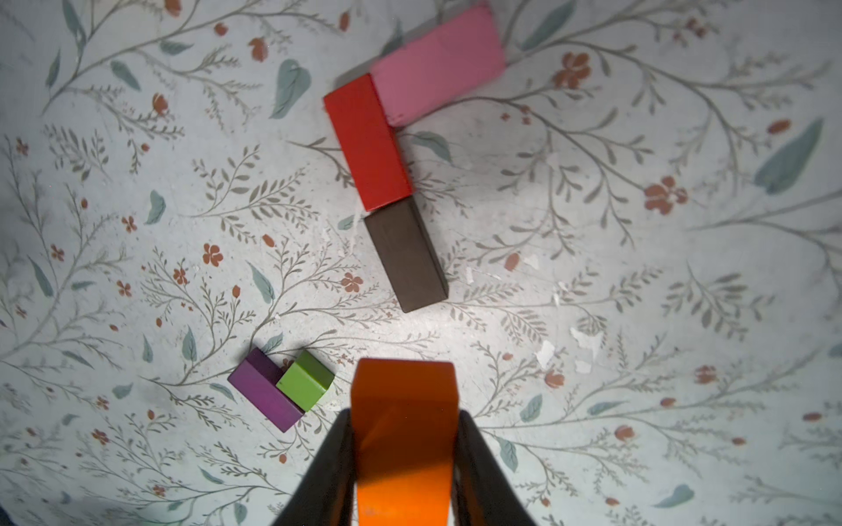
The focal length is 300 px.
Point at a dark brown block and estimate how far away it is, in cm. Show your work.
Location: (396, 225)
Endpoints: (387, 206), (427, 305)
Apparent size = √((427 − 387)² + (305 − 206)²) = 107 px
Physical size ≈ 5.9 cm
Depth = focal length × physical size / apparent size = 300 × 5.9 / 107 = 16.5 cm
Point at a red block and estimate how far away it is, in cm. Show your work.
Location: (355, 110)
Endpoints: (343, 152), (393, 133)
Apparent size = √((393 − 343)² + (152 − 133)²) = 53 px
Physical size ≈ 2.9 cm
Depth = focal length × physical size / apparent size = 300 × 2.9 / 53 = 16.4 cm
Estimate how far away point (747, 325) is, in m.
0.162
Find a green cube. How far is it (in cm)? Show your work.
Location: (305, 380)
Endpoints: (289, 367), (322, 395)
Apparent size = √((322 − 289)² + (395 − 367)²) = 43 px
Physical size ≈ 3.0 cm
Depth = focal length × physical size / apparent size = 300 × 3.0 / 43 = 20.9 cm
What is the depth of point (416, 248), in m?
0.168
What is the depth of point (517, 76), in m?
0.149
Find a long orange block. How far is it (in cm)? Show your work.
Location: (404, 395)
Endpoints: (354, 442), (454, 442)
Apparent size = 454 − 354 = 100 px
Physical size ≈ 2.6 cm
Depth = focal length × physical size / apparent size = 300 × 2.6 / 100 = 7.8 cm
